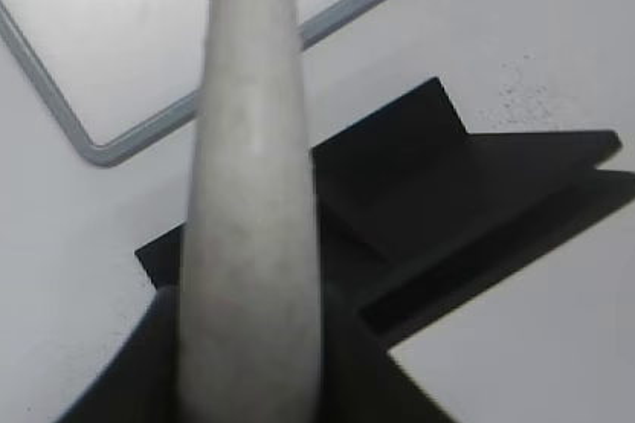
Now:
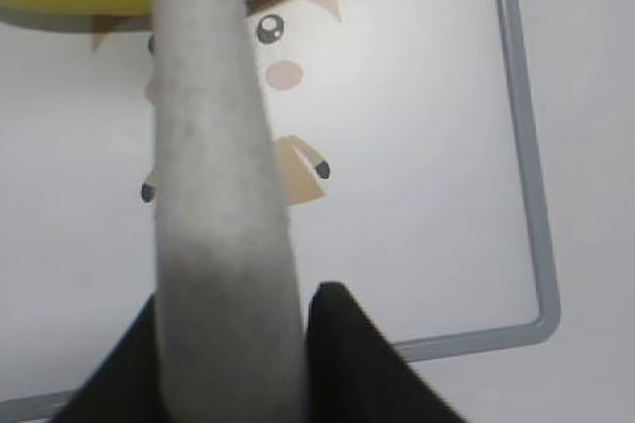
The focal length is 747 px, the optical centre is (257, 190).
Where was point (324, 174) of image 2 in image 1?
out of view
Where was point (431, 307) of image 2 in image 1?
out of view
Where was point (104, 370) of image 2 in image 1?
on the gripper
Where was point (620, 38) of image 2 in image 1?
out of view
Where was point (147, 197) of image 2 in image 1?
out of view
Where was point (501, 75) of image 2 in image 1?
out of view
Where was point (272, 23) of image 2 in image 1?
out of view
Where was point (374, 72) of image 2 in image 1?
out of view
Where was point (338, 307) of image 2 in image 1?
on the gripper
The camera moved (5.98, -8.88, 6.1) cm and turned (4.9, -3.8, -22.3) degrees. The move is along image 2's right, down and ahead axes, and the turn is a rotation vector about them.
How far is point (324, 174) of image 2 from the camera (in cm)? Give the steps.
Match in image 1: out of view, so can't triangulate
Depth by eye ≈ 26.8 cm
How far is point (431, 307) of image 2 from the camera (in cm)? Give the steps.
Match in image 1: out of view, so can't triangulate
Depth by eye ≈ 27.0 cm
